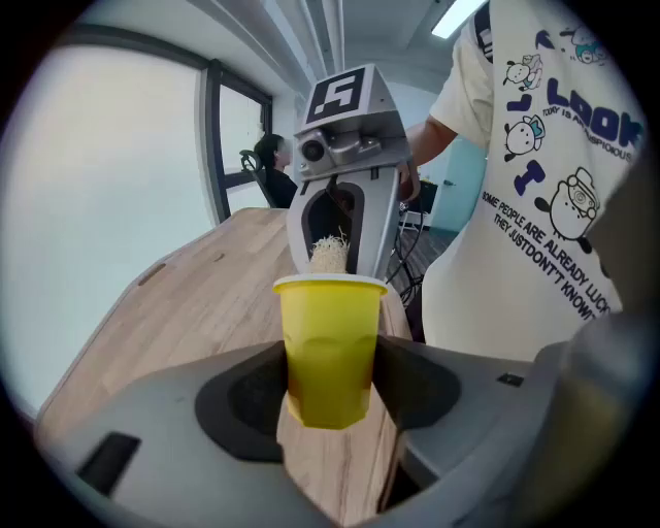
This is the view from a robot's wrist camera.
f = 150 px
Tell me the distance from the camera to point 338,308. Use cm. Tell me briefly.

Roughly 6.6 centimetres.

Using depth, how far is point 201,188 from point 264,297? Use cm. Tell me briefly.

Looks like 102.2 centimetres.

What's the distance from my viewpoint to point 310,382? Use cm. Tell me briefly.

Looks like 6.5 centimetres.

